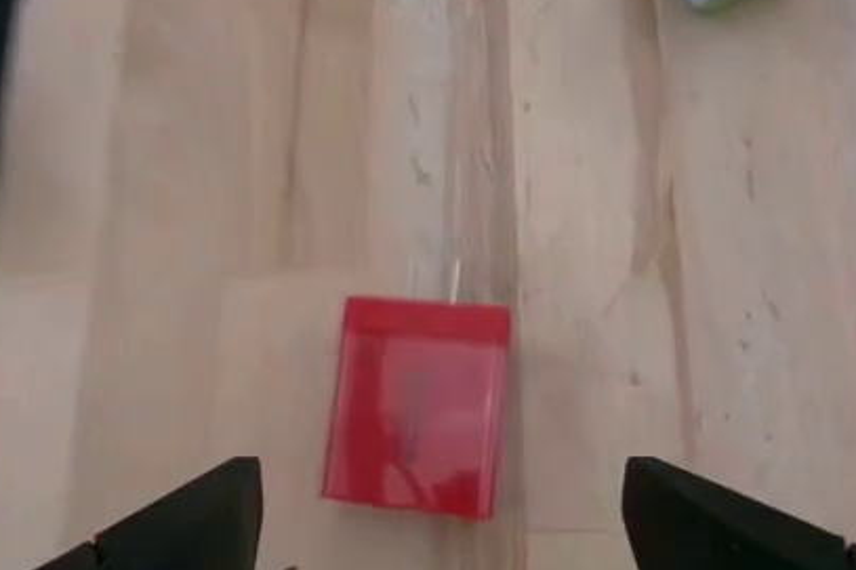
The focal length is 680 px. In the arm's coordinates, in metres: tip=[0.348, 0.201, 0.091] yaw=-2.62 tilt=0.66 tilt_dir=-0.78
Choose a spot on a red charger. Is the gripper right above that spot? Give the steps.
Red charger: pixel (417, 423)
Where the gripper would land: (468, 507)
Gap right in the picture ≈ -0.012 m
Gap up in the picture ≈ 0.021 m
Picture right, in the arm's axes = (cos(yaw), sin(yaw)) = (cos(-2.62), sin(-2.62)) = (-0.867, -0.498)
Picture up, in the arm's axes = (-sin(yaw), cos(yaw)) = (0.498, -0.867)
Move = gap right × picture right + gap up × picture up = -0.012 × (-0.867, -0.498) + 0.021 × (0.498, -0.867) = (0.021, -0.012) m
Target = tip + move = (0.348, 0.201) + (0.021, -0.012) = (0.369, 0.189) m
Length of the move = √(0.021² + (-0.012)²) = 0.024 m
Lined up (within 0.02 m)? 0.024 ≥ 0.02, so no
